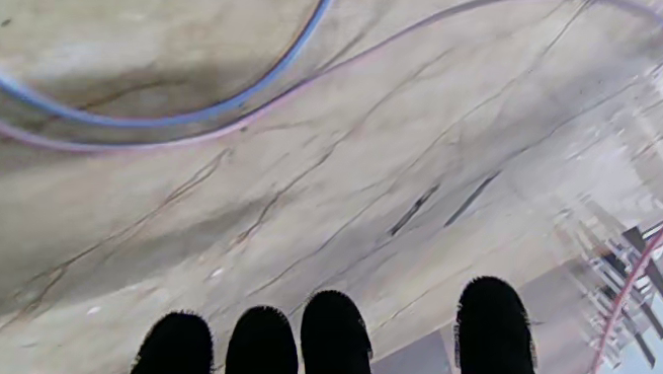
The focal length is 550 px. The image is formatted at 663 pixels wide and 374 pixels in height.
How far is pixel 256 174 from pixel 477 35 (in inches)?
3.66

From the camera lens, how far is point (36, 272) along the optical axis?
177 mm

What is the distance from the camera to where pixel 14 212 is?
151 millimetres

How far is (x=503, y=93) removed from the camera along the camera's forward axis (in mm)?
245

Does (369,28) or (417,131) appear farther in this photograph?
(417,131)

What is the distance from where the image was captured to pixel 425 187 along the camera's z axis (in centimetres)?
28.4

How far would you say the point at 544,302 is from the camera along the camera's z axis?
0.80 meters

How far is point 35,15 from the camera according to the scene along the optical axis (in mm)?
112

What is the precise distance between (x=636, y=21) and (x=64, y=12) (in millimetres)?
246

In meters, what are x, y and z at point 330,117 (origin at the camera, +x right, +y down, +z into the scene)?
(0.000, -0.024, 0.191)

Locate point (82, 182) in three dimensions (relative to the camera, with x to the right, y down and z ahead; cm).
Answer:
(-6.9, -0.1, 15.6)

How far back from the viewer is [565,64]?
9.92 inches

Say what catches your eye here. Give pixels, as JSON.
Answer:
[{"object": "cable", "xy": [123, 124]}]

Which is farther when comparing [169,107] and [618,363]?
[618,363]

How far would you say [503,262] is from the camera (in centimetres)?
52.8

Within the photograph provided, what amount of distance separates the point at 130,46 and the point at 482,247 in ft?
1.19

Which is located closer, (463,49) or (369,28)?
(369,28)

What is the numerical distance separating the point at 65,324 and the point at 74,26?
0.440 ft
